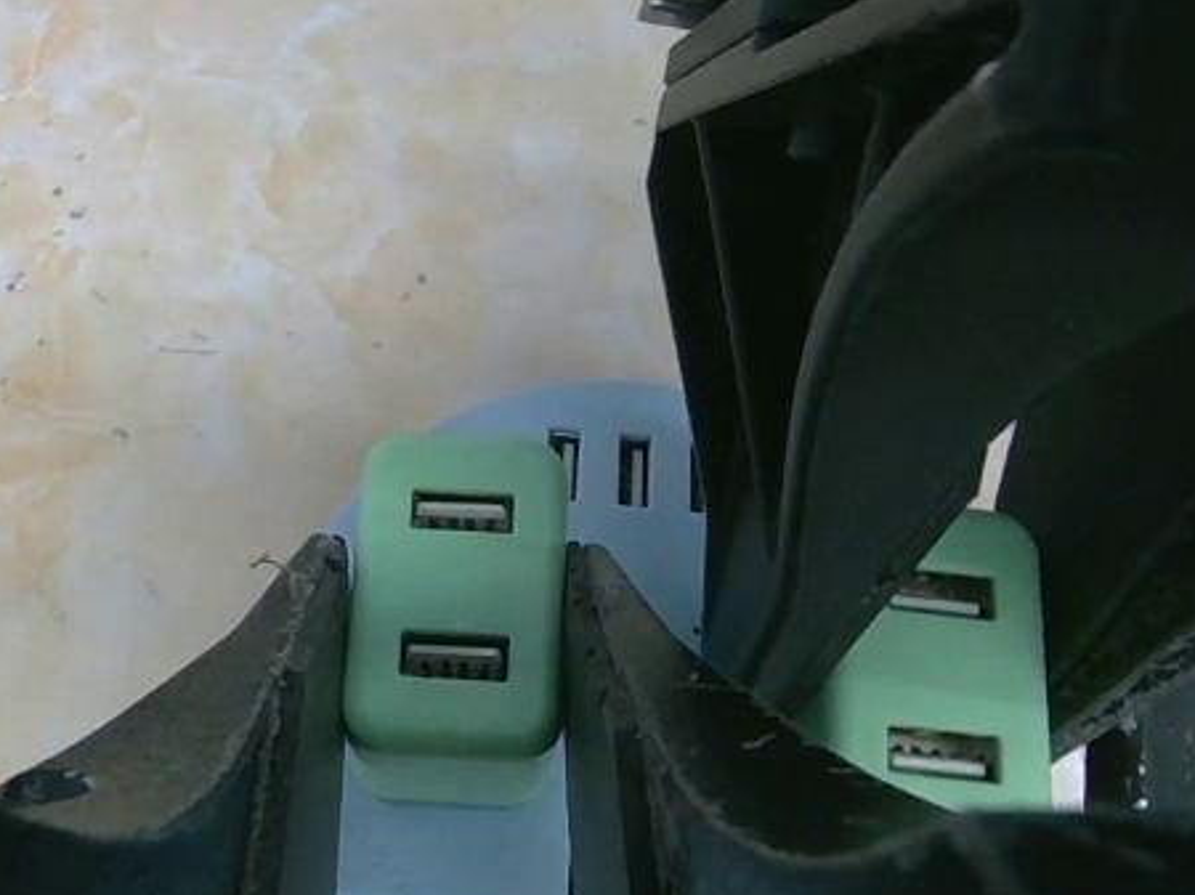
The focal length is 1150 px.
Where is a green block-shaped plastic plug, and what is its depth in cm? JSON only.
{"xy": [463, 500], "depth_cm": 14.0}
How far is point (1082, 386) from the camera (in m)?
0.132
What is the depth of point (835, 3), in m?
0.096
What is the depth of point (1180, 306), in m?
0.066
